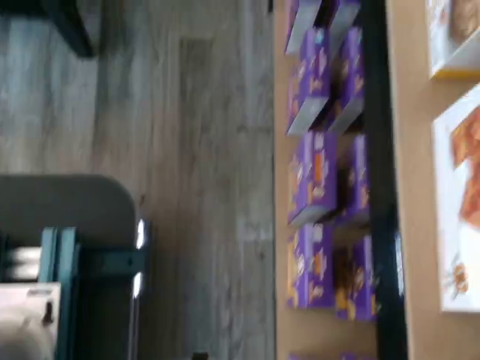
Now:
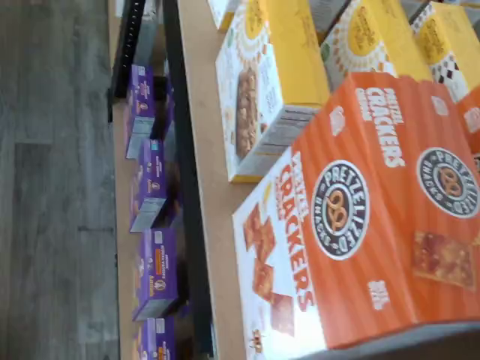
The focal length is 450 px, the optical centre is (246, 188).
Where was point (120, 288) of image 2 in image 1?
[276, 190]
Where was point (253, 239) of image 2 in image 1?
[468, 153]
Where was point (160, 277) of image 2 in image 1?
[319, 184]
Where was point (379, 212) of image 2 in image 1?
out of view
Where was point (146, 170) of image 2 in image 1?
[308, 66]
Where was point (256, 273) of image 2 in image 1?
[469, 197]
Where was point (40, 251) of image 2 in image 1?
[203, 148]
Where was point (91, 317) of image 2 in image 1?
[249, 216]
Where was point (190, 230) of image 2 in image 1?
[371, 137]
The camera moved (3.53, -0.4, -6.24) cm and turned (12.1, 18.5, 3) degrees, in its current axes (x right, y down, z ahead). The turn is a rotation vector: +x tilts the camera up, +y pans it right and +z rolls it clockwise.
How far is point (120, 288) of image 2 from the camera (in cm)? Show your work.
In image 1: (276, 190)
Lens distortion: small
Corrected for the turn = (276, 190) rotated by (-12.1, -18.5, -3) degrees = (129, 291)
Shift in x = 129 - 120 = 9 px, too small to triangulate
Depth by eye ~ 100.8 cm
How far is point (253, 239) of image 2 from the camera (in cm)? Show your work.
In image 1: (468, 153)
Lens distortion: small
Corrected for the turn = (468, 153) rotated by (-12.1, -18.5, -3) degrees = (308, 241)
Shift in x = 308 - 253 = 55 px
Pixels from centre = 308 - 246 = 62 px
Depth = (focal length * move right - pixels from centre * move ahead) / shift = (450 * 3.53 - 62 * (-6.24)) / 55 = (1588.5 - (-386.88)) / 55 = 1975.38 / 55 = 35.9 cm
